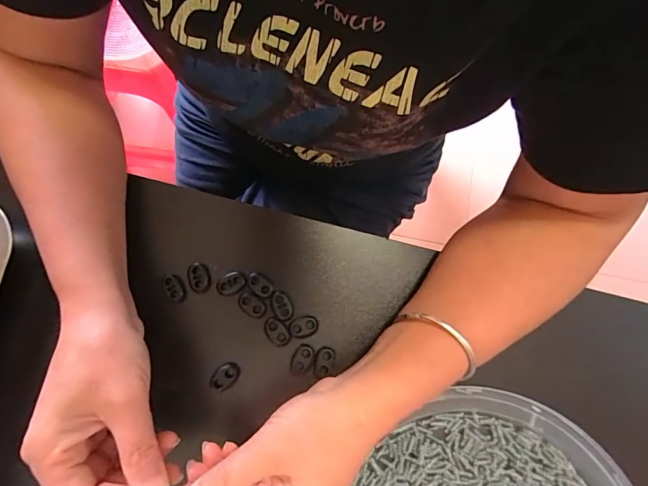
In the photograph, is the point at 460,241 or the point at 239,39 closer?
the point at 239,39

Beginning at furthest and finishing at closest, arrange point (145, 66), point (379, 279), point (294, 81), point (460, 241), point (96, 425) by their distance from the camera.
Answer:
point (145, 66) → point (379, 279) → point (460, 241) → point (294, 81) → point (96, 425)

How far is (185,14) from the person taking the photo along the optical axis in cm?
22.7

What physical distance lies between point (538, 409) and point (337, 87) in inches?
10.34

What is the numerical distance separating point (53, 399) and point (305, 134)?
21.8 centimetres

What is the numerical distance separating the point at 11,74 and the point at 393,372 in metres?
0.327

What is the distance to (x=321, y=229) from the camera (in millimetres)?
446

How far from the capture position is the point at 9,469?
31.3 cm

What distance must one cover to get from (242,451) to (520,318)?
0.599ft

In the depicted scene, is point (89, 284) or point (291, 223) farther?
point (291, 223)

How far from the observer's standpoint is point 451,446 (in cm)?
29.0

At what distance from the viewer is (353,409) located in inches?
8.68

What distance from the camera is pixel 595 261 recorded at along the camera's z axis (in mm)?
276

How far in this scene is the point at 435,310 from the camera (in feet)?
0.859

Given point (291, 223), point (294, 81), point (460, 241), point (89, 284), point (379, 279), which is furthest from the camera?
point (291, 223)

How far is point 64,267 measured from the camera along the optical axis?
234 mm

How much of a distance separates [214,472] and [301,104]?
0.739 feet

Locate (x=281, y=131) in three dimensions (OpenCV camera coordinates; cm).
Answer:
(-3.1, -8.2, 28.5)

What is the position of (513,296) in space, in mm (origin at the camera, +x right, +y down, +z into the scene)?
(118, 33, 257)

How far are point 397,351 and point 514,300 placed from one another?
3.23 inches

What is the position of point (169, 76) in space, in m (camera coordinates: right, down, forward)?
(-0.281, -0.304, 0.693)

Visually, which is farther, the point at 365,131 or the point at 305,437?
the point at 365,131

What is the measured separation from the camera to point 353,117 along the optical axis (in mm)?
250
